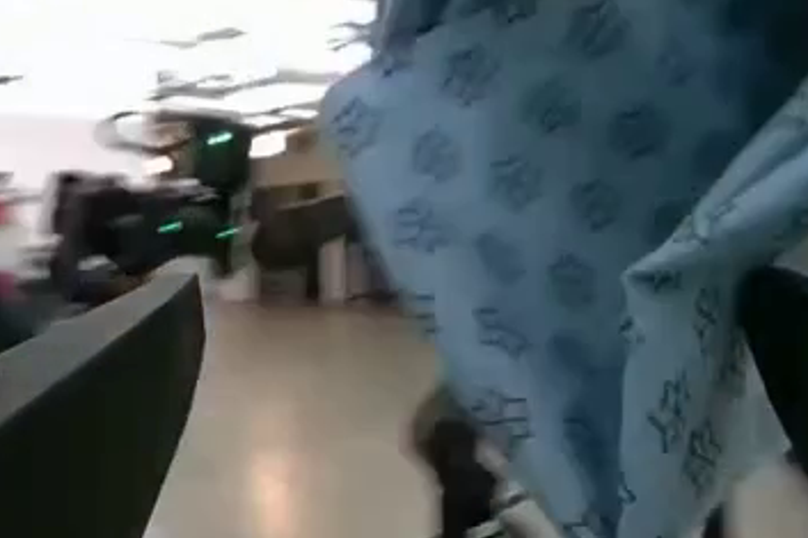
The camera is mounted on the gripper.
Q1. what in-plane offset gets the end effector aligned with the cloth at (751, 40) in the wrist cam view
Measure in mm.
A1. Right 44 mm, up 35 mm

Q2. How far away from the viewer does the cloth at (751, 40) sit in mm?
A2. ~115 mm

